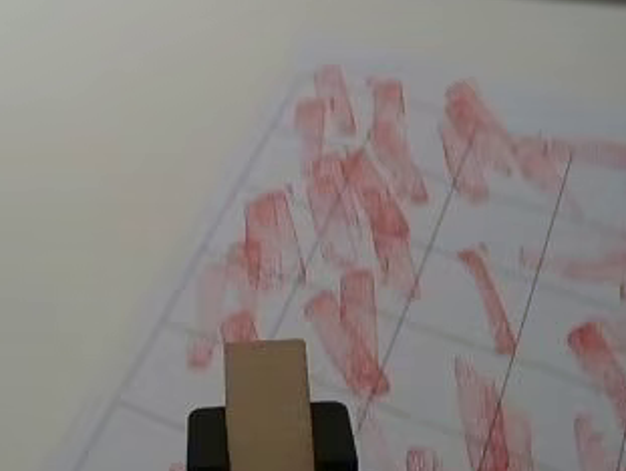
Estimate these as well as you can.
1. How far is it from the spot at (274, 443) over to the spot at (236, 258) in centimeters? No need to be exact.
13 cm
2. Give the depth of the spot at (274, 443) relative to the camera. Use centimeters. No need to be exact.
16 cm
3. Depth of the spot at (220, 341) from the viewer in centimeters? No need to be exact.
26 cm
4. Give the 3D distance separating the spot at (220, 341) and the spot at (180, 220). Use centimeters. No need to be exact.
5 cm
